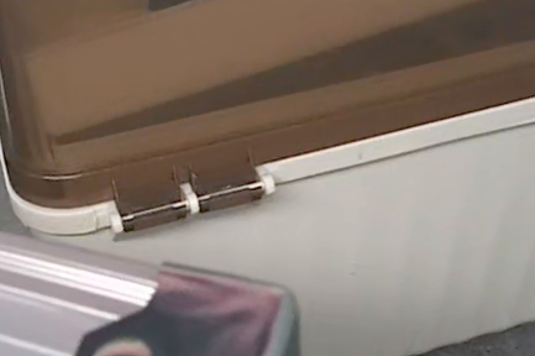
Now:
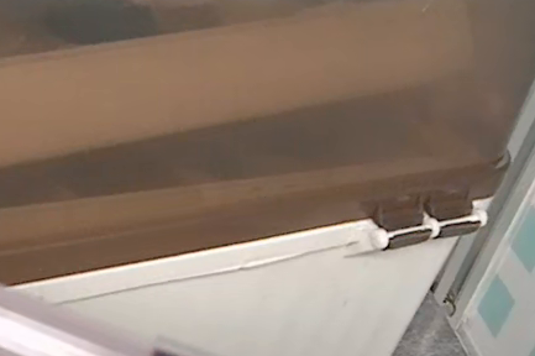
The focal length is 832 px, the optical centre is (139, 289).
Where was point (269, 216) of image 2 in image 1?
out of view
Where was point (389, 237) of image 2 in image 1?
out of view
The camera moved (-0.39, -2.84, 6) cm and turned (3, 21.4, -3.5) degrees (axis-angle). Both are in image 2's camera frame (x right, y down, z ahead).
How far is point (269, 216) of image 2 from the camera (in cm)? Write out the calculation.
In image 1: out of view, so can't triangulate
Depth ≈ 28.0 cm
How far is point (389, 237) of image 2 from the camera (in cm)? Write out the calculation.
In image 1: out of view, so can't triangulate
Depth ≈ 29.7 cm
